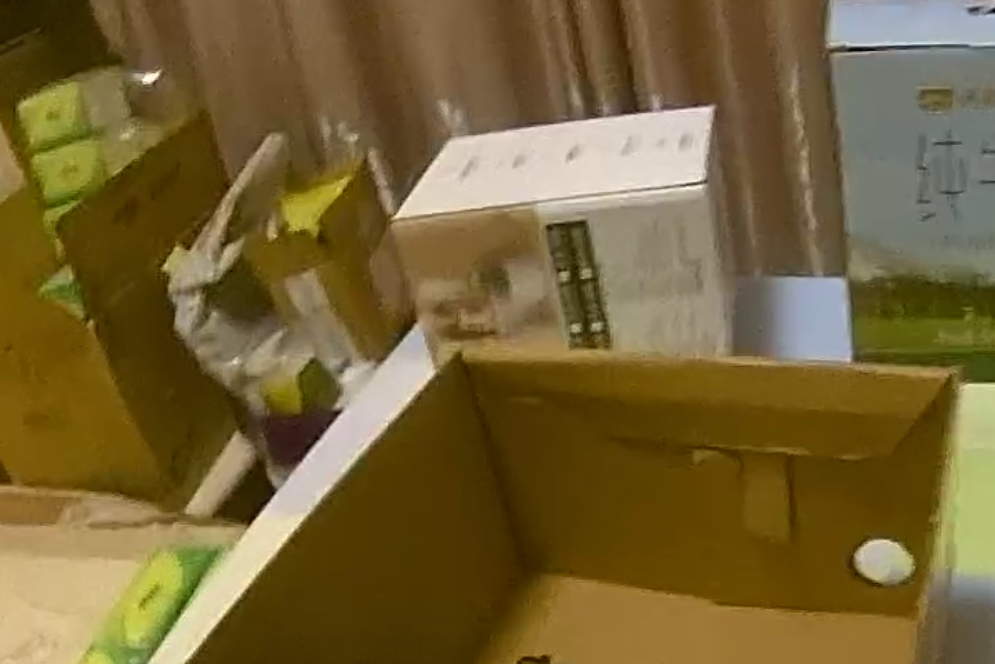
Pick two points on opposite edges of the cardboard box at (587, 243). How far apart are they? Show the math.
True size ~ 18.2 cm
Edges: (404, 264), (722, 229)
Size in the image = sqrt((722 - 404)**2 + (264 - 229)**2) = 320 px
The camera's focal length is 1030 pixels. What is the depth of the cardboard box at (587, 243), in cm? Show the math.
Depth = focal length * true size / size in the image = 1030 * 18.2 / 320 = 58.6 cm
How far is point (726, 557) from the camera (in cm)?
44.6
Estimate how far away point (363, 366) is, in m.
1.15
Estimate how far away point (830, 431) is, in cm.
38.3
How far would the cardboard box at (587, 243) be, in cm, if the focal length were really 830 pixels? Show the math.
Depth = focal length * true size / size in the image = 830 * 18.2 / 320 = 47.2 cm
